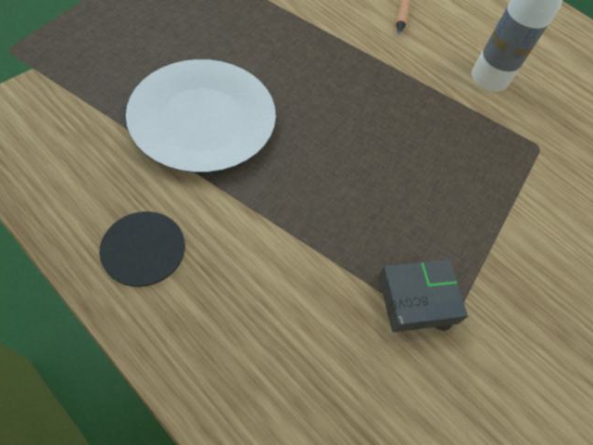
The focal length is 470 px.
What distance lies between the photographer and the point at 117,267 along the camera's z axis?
1.701 feet

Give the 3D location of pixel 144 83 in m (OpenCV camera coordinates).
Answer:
(-0.204, -0.185, 0.633)

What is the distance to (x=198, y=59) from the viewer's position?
66.5cm

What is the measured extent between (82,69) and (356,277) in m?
0.472

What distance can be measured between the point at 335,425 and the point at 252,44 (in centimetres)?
54.2

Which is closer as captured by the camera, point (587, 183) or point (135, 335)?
point (135, 335)

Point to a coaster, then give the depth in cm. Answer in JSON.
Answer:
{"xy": [142, 248], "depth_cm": 53.2}

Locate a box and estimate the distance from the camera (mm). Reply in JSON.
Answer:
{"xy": [422, 296], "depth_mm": 511}

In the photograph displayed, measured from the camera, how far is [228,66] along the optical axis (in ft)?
2.182

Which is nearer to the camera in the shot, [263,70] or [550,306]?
[550,306]

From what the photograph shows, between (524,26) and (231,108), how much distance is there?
1.326ft

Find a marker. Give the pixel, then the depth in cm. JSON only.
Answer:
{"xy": [402, 15], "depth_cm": 76.2}

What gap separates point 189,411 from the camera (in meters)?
0.459

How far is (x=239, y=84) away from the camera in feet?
2.158

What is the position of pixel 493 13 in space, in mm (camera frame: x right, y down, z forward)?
(340, -361, 816)

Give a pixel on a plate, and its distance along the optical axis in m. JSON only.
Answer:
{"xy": [200, 115], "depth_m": 0.634}

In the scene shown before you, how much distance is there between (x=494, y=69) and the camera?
2.264 feet

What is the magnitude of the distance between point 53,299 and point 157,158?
0.906m

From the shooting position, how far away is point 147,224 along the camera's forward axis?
54.7cm

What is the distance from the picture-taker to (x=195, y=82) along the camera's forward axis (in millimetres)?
657
